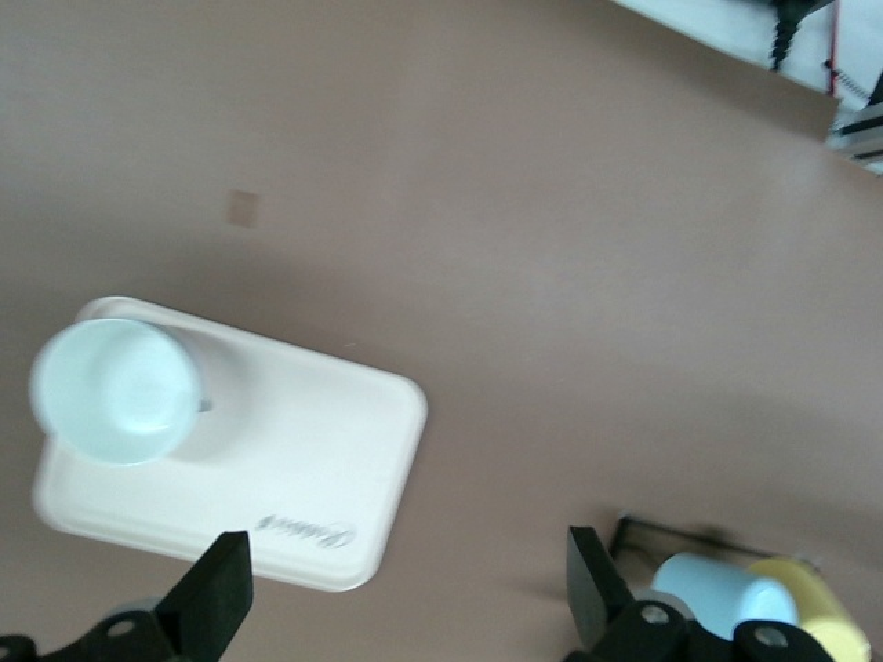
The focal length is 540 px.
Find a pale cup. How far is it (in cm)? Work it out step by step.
Pixel: (119, 389)
Endpoints: (115, 319), (115, 465)
Size in pixels = 465 - 319 = 146 px
Real size ≈ 11.9 cm
Depth = focal length × real size / size in pixels = 540 × 11.9 / 146 = 44.0 cm
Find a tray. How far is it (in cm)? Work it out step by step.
Pixel: (302, 457)
Endpoints: (205, 548), (260, 335)
Size in pixels = √((260 - 205)² + (548 - 335)²) = 220 px
Real size ≈ 21.1 cm
Depth = focal length × real size / size in pixels = 540 × 21.1 / 220 = 51.8 cm
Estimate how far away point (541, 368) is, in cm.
51.0
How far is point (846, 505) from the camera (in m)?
0.567
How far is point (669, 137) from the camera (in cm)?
48.9
